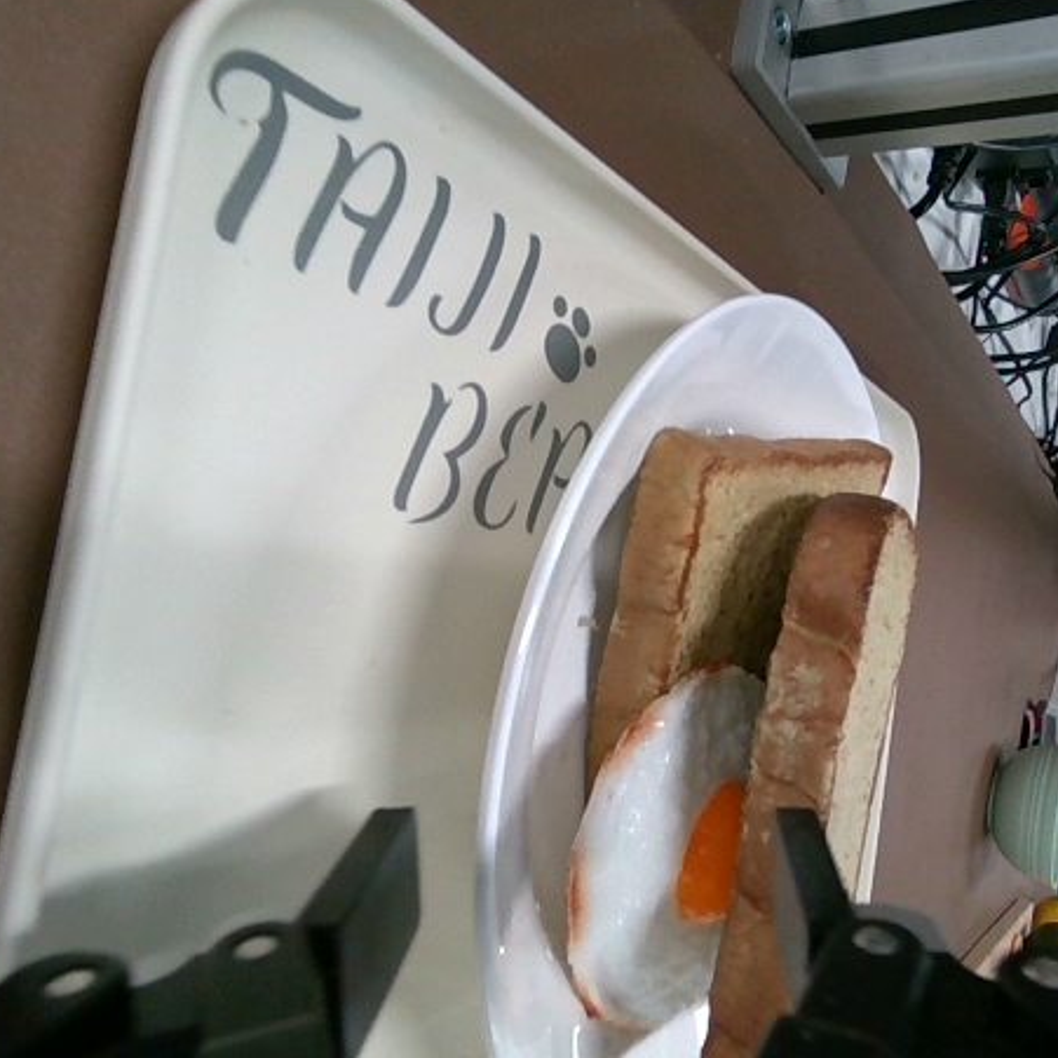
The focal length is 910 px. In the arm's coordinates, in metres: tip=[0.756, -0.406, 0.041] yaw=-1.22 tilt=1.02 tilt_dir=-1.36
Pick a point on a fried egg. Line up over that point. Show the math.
Fried egg: at (658, 836)
Spot straight below the gripper: (509, 819)
Gap right in the image ~ 0.040 m
Gap up in the image ~ -0.022 m
Image right, in the arm's axes = (cos(yaw), sin(yaw)) = (cos(-1.22), sin(-1.22)) = (0.344, -0.939)
Image up, in the arm's axes = (-sin(yaw), cos(yaw)) = (0.939, 0.344)
Move = gap right * image right + gap up * image up = 0.040 * (0.344, -0.939) + (-0.022) * (0.939, 0.344) = (-0.007, -0.045) m
New position = tip + move = (0.756, -0.406) + (-0.007, -0.045) = (0.749, -0.451) m
Distance to move = sqrt((-0.007)**2 + (-0.045)**2) = 0.046 m
Lined up already (within 0.02 m)? 0.046 >= 0.02, so no
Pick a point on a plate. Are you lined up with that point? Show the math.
Plate: at (756, 367)
Spot straight below the gripper: (509, 819)
Gap right in the image ~ 0.101 m
Gap up in the image ~ 0.080 m
Image right, in the arm's axes = (cos(yaw), sin(yaw)) = (cos(-1.22), sin(-1.22)) = (0.344, -0.939)
Image up, in the arm's axes = (-sin(yaw), cos(yaw)) = (0.939, 0.344)
Move = gap right * image right + gap up * image up = 0.101 * (0.344, -0.939) + 0.080 * (0.939, 0.344) = (0.110, -0.067) m
New position = tip + move = (0.756, -0.406) + (0.110, -0.067) = (0.866, -0.473) m
Distance to move = sqrt(0.110**2 + (-0.067)**2) = 0.129 m
Lined up (within 0.02 m)? 0.129 >= 0.02, so no
